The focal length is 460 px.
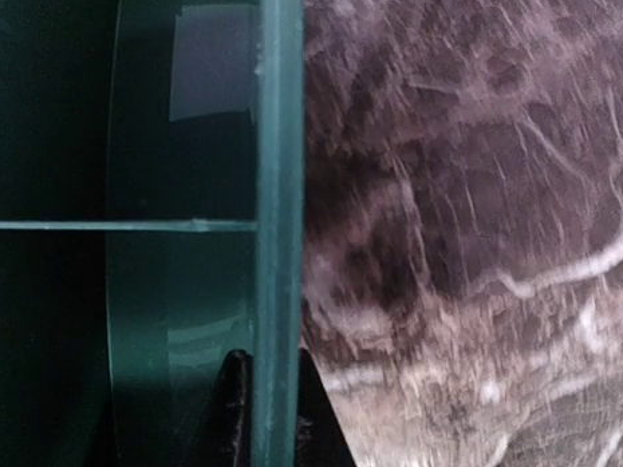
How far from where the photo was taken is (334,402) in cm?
14.3

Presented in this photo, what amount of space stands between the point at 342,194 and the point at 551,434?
117mm

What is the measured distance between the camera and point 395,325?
141 millimetres

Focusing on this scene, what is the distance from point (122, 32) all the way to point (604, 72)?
0.17m

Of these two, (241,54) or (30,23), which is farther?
(241,54)

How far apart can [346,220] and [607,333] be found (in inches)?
4.17

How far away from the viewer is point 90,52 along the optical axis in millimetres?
119

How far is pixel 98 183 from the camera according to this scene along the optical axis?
0.13 metres

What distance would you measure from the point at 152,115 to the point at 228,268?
5.4 centimetres

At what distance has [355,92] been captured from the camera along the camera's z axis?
138 mm

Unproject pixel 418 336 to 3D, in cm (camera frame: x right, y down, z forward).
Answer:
(3.4, 3.3, 14.2)

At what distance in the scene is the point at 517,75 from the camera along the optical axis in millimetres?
138

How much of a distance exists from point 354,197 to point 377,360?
0.05 meters

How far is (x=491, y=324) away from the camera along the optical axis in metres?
0.14

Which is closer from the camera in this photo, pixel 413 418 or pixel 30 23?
pixel 30 23

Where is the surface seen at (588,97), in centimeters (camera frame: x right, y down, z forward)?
(9.9, -4.6, 13.8)

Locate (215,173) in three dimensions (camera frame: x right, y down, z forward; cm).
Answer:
(-2.9, -1.8, 13.7)

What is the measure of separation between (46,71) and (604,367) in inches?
8.00

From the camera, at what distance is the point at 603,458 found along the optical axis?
0.14m

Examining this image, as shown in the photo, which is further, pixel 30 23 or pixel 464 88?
pixel 464 88

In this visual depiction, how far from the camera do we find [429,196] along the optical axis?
0.14 meters
